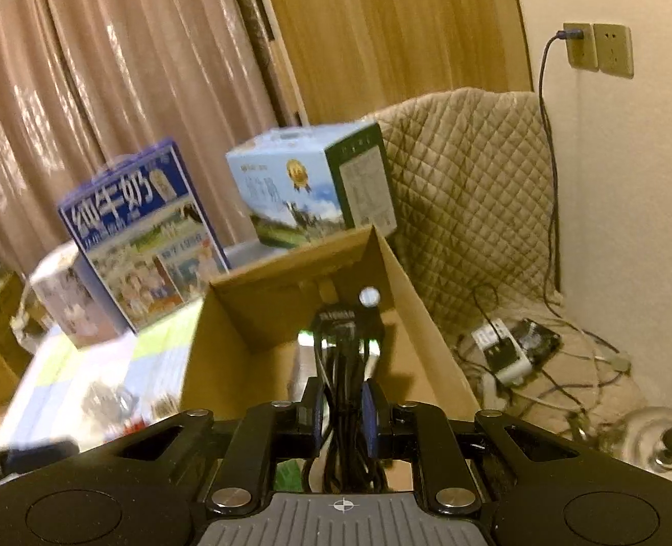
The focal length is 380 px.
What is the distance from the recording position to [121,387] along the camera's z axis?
502 mm

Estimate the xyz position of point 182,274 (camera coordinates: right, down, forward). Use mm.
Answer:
(-274, 0, 648)

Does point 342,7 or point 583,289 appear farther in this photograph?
point 583,289

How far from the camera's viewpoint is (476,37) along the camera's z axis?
64.8 centimetres

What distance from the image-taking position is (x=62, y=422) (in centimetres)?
49.6

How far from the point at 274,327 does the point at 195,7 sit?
1409 mm

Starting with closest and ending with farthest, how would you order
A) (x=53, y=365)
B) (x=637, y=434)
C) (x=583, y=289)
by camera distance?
(x=637, y=434) < (x=53, y=365) < (x=583, y=289)

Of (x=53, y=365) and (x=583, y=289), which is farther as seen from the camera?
(x=583, y=289)

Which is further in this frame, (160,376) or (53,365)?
(53,365)

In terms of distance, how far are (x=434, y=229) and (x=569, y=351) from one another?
0.410m

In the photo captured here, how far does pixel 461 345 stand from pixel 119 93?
159.9 centimetres

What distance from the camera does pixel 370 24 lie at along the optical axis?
62.3 cm

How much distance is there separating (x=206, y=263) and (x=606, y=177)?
2.532ft

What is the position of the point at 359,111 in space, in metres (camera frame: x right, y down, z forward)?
(0.046, -0.320, 0.711)

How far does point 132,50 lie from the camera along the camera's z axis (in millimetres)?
1228

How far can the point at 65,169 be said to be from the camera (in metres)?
1.397

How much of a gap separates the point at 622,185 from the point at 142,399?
2.924 ft

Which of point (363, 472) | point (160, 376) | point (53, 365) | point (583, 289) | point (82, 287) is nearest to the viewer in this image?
point (363, 472)

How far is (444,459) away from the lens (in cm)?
6.7

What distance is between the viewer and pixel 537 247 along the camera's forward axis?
0.819 metres

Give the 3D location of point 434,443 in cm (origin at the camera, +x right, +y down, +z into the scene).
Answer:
(2.1, 3.6, 7.4)

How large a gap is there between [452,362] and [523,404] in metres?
0.534

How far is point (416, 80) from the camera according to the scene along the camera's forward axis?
691mm
